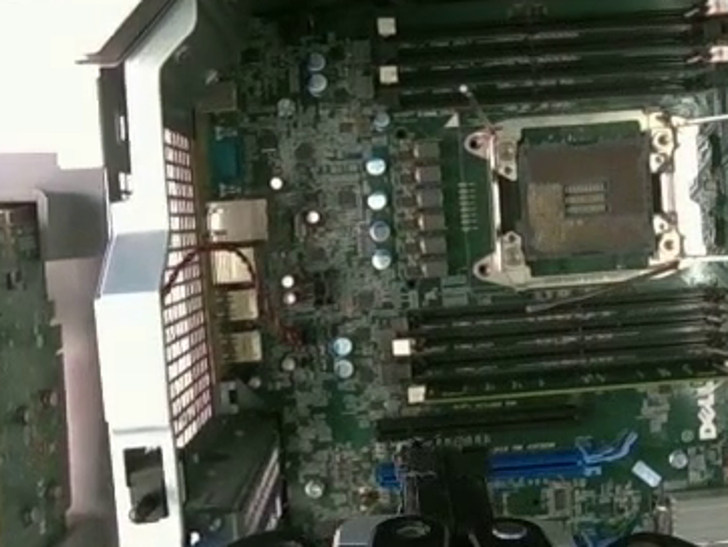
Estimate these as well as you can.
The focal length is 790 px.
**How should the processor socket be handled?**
Keep the gripper and any tools off the contacts in the middle, because they are delicate and bend easily.

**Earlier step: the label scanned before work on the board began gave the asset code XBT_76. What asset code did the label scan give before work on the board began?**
The label scan gave the asset code XBT_76.

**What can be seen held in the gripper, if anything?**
Nothing that can be seen

**hey which is further back, the spot at (13, 413) or pixel (85, 385)
Use a full sentence.**
Of the spot at (13, 413) and pixel (85, 385), the one farther from the camera is pixel (85, 385).

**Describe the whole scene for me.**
The view looks down on a green Dell circuit board with a square processor socket at the upper right and rows of long dark memory slots above and below it. A pale metal frame with a grille runs down the left side, and part of another green board shows beyond it. Black gripper parts reach in from the bottom, in front of a blue slot.

**How far away from the viewer does pixel (268, 246) sit? Answer in centimetres. Tell me briefly.**
The camera is separated from pixel (268, 246) by 34.6cm.

**What's the range from the camera to pixel (338, 155)? Answer in centimetres. Tell me briefly.**
Pixel (338, 155) appears at a camera distance of 34.8cm.

